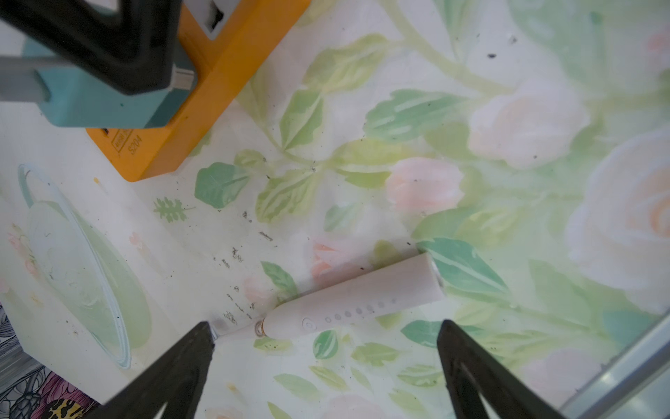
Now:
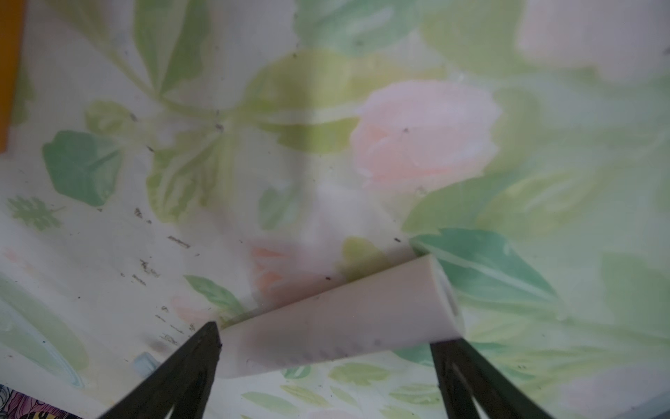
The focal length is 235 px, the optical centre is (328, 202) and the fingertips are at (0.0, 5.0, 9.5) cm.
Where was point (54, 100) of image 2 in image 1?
[220, 146]
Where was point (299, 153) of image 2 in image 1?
[356, 187]
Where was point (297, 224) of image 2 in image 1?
[348, 229]
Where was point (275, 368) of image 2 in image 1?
[322, 327]
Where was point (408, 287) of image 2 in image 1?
[414, 269]
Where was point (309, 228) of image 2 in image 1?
[355, 232]
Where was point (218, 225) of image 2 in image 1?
[297, 226]
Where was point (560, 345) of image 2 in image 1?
[516, 328]
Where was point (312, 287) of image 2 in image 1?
[349, 274]
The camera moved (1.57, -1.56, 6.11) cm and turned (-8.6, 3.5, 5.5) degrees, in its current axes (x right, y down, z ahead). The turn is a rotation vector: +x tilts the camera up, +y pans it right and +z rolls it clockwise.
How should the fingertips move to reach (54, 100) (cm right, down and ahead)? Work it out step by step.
Same point in image 1: (220, 146)
Lens distortion: small
With the camera's turn undone = (220, 146) rotated by (8.6, -3.5, -5.5) degrees = (189, 117)
Shift in x = 189 − 54 = 135 px
Pixels from centre = 189 − 328 = -139 px
Depth = (focal length × move right − pixels from centre × move ahead) ÷ shift = (235 × 1.57 − (-139) × 6.11) ÷ 135 = (368.95 − (-849.29)) ÷ 135 = 1218.24 ÷ 135 = 9.0 cm
Right of the camera ≈ -10.6 cm
Down from the camera ≈ -3.7 cm
Offset = (right, down, depth) − fingertips = (-10.6, -3.7, 9.0) − (0.0, 5.0, 9.5) = (-10.6, -8.7, -0.5) cm
Is that point where the fingertips would close? no
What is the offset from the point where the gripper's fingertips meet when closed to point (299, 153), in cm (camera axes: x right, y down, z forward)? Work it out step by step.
Same point in image 1: (356, 187)
Lens distortion: small
With the camera's turn undone = (356, 187) rotated by (8.6, -3.5, -5.5) degrees = (339, 149)
Shift in x = 339 − 299 = 40 px
Pixels from centre = 339 − 328 = 11 px
Depth = (focal length × move right − pixels from centre × move ahead) ÷ shift = (235 × 1.57 − 11 × 6.11) ÷ 40 = (368.95 − 67.21) ÷ 40 = 301.74 ÷ 40 = 7.5 cm
Right of the camera = (x − centre x) × depth ÷ focal length = (299 − 328) × 7.5 ÷ 235 = -0.9 cm
Down from the camera = (y − centre y) × depth ÷ focal length = (153 − 202) × 7.5 ÷ 235 = -1.6 cm
Offset = (right, down, depth) − fingertips = (-0.9, -1.6, 7.5) − (0.0, 5.0, 9.5) = (-0.9, -6.6, -2.0) cm
Is that point where the fingertips would close? no
